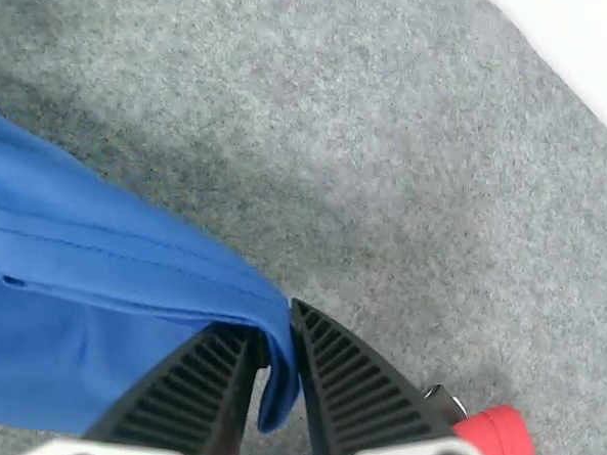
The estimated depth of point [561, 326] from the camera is 0.360 m.
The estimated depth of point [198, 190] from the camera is 0.266 m.
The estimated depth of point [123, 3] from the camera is 0.253 m.
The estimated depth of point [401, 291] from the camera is 0.311 m.
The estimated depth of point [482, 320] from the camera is 0.334 m.
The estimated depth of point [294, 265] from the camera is 0.285 m.
